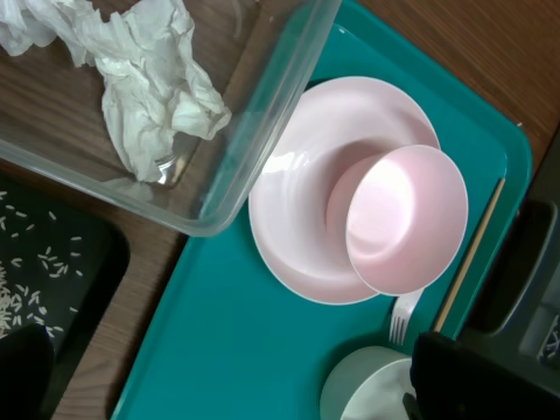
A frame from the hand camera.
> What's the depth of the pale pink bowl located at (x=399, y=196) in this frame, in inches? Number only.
13.5
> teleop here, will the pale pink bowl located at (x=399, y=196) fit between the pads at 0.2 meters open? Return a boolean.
True
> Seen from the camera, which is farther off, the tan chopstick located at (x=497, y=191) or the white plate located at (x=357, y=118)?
tan chopstick
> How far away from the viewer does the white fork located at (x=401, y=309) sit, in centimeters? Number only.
36.4
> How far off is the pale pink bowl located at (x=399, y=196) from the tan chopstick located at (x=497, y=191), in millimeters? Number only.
130
